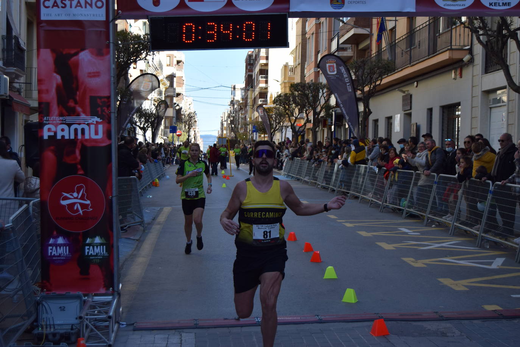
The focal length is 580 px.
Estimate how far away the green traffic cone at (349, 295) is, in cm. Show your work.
Edge pixels: (341, 300), (357, 300)
Real size parallel to the image plane ≈ 17.6 cm
Size in pixels = 357 - 341 = 16 px
Depth = focal length × real size / size in pixels = 580 × 17.6 / 16 = 638.0 cm
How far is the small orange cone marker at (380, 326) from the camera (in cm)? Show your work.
Edge pixels: (369, 332), (389, 332)
Real size parallel to the image plane ≈ 17.5 cm
Size in pixels = 389 - 369 = 20 px
Depth = focal length × real size / size in pixels = 580 × 17.5 / 20 = 507.5 cm
